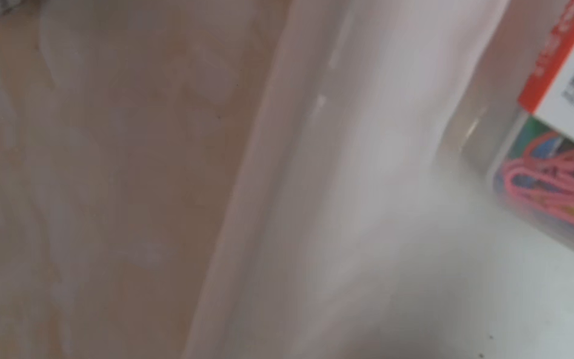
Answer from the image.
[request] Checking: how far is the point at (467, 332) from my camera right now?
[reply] The camera is 101 mm from the point at (467, 332).
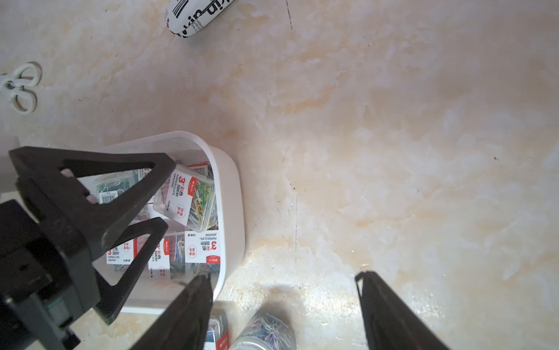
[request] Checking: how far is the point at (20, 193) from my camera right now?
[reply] The camera is 118 mm from the point at (20, 193).
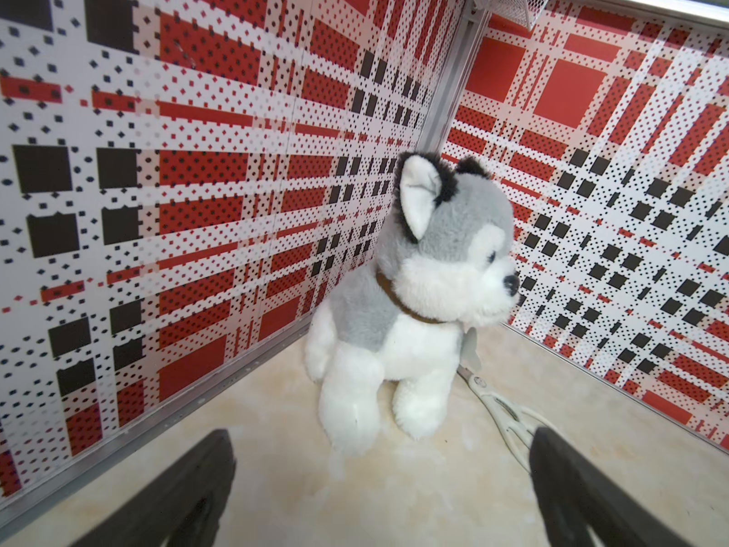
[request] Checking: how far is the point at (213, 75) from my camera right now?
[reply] The camera is 200 mm from the point at (213, 75).
